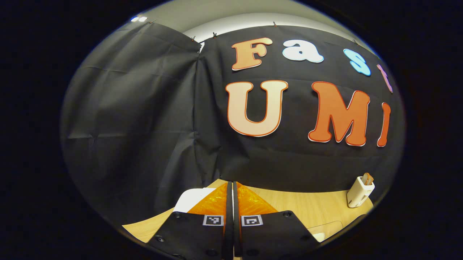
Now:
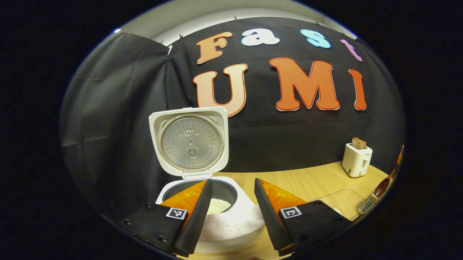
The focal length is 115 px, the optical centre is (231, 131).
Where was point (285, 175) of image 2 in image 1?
[295, 198]
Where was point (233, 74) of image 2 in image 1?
[271, 91]
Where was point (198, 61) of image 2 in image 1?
[233, 67]
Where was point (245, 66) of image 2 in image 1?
[285, 85]
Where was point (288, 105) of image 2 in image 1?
[320, 136]
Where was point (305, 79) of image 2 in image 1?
[342, 111]
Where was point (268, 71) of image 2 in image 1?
[308, 94]
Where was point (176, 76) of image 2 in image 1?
[207, 78]
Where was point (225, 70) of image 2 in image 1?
[262, 85]
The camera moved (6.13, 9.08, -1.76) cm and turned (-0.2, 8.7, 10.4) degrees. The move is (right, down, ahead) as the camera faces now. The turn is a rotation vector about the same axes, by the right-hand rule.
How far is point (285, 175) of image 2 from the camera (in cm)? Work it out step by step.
Match in image 1: (295, 198)
Lens distortion: too large to triangulate
Depth by eye ~ 55.6 cm
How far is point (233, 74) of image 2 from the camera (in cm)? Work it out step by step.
Match in image 1: (271, 91)
Lens distortion: too large to triangulate
Depth by eye ~ 53.3 cm
